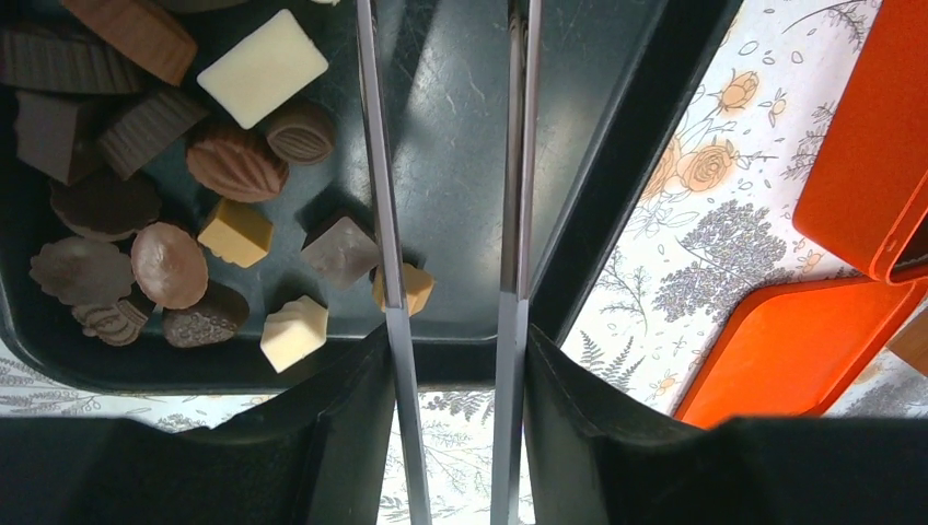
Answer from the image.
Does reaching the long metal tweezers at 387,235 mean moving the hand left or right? From what I can see, left.
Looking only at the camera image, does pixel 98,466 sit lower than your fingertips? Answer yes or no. Yes.
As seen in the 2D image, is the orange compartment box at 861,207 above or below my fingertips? The orange compartment box at 861,207 appears above the fingertips in the 2D image.
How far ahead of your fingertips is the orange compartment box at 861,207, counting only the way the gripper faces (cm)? Still 10.0 cm.
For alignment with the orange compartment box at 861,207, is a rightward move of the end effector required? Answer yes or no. Yes
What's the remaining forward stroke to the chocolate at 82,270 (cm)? Something like 2.5 cm.
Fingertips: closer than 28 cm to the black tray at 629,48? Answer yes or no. Yes
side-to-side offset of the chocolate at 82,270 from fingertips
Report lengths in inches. Just about 5.4 in to the left.
